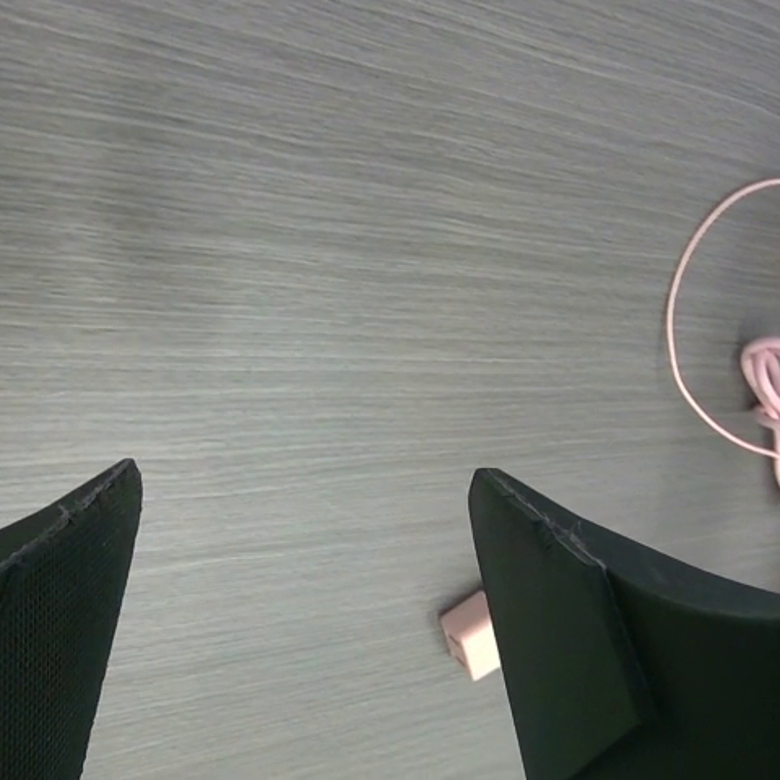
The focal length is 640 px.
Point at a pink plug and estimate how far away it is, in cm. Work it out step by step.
Position in the image: (465, 624)
Endpoints: (461, 603), (483, 676)
Size in pixels = sqrt((483 - 461)^2 + (676 - 603)^2) = 76 px
Real size ≈ 4.5 cm
Distance from the camera = focal length * real size / size in pixels = 640 * 4.5 / 76 = 37.9 cm
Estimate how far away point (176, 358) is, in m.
0.284
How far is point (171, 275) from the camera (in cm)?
27.4
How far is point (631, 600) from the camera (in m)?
0.074
